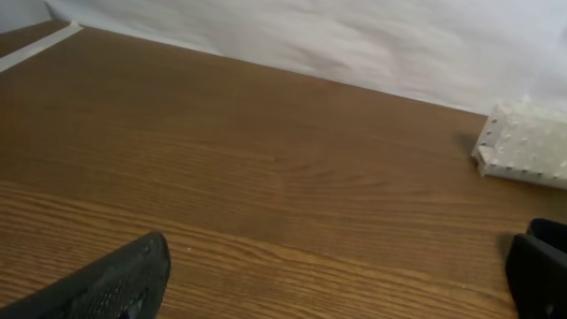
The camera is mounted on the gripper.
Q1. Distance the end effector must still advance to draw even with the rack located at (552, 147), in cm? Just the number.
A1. 33.0

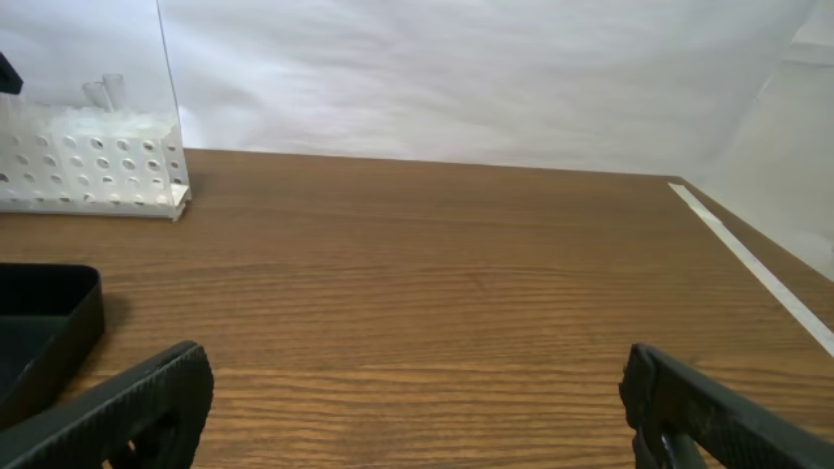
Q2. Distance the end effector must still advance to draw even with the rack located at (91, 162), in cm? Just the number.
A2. 29.9

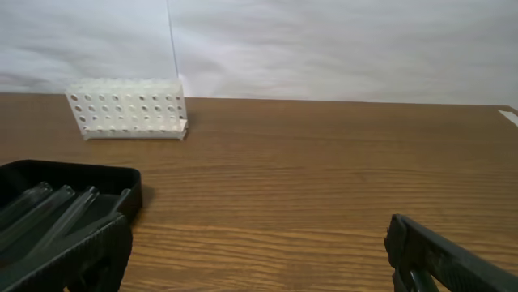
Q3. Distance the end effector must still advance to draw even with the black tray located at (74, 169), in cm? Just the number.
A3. 20.9

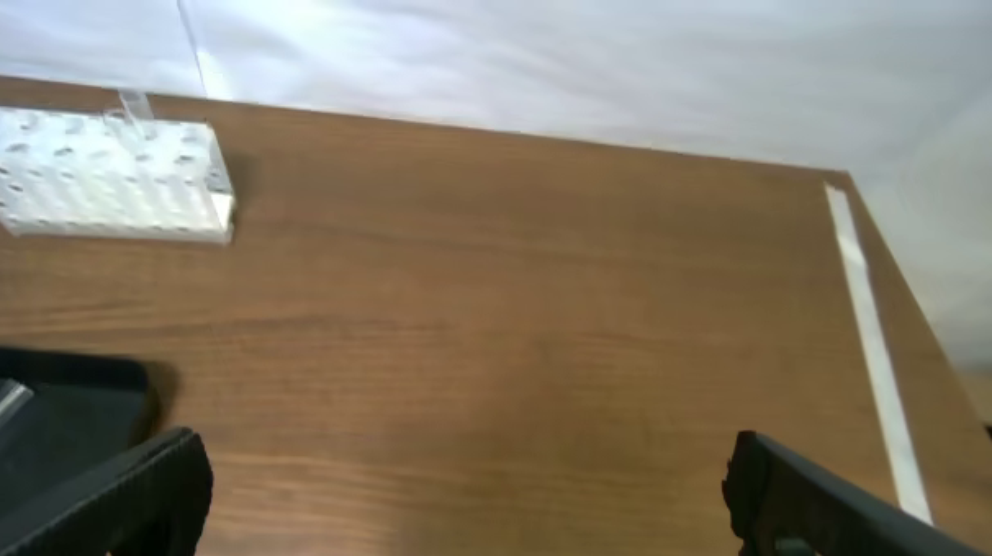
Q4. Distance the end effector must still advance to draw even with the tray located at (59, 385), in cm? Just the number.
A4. 23.3

